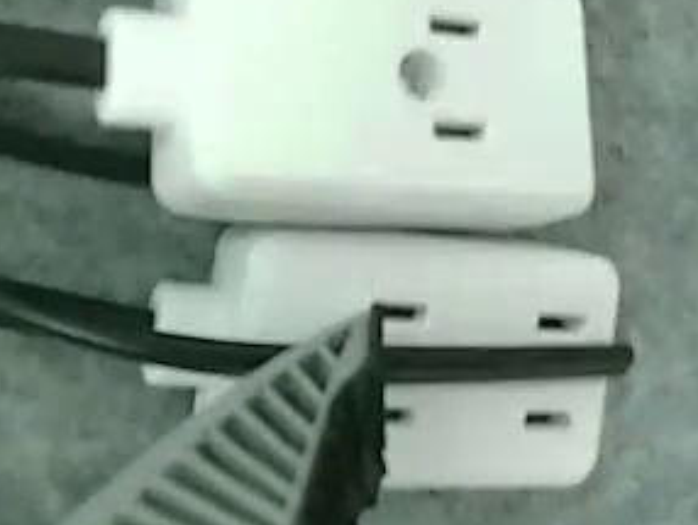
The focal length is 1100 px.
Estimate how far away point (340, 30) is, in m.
0.11
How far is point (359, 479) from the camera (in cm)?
11.0
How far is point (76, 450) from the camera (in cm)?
12.6
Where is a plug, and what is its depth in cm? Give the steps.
Pixel: (320, 81)
Edges: (109, 75), (587, 87)
Size in the image = sqrt((587 - 109)**2 + (87 - 75)**2) = 478 px
Real size ~ 5.3 cm
Depth = focal length * real size / size in the image = 1100 * 5.3 / 478 = 12.2 cm
